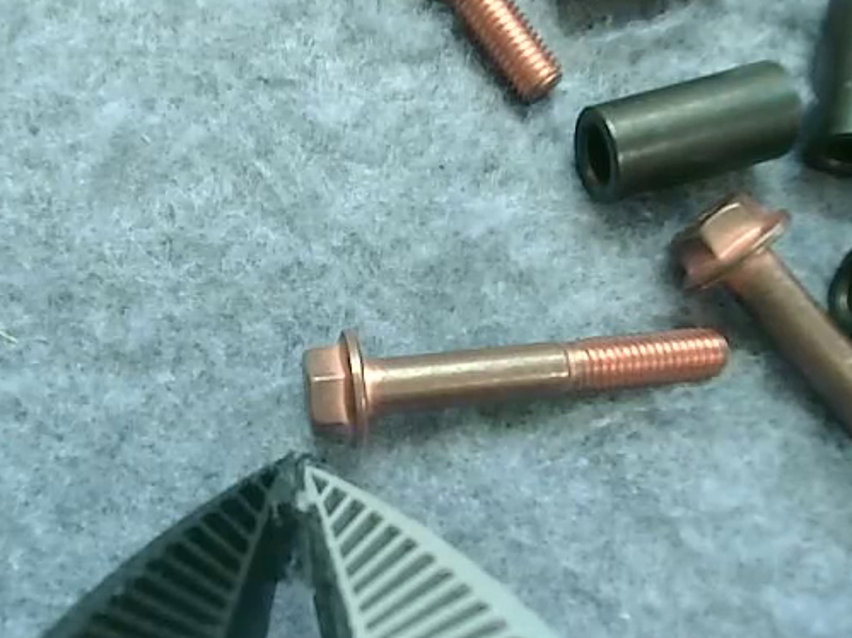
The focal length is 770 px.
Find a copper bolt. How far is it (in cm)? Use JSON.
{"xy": [513, 367], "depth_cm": 13.3}
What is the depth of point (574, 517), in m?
0.139
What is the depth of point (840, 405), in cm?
13.4
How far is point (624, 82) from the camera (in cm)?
14.8
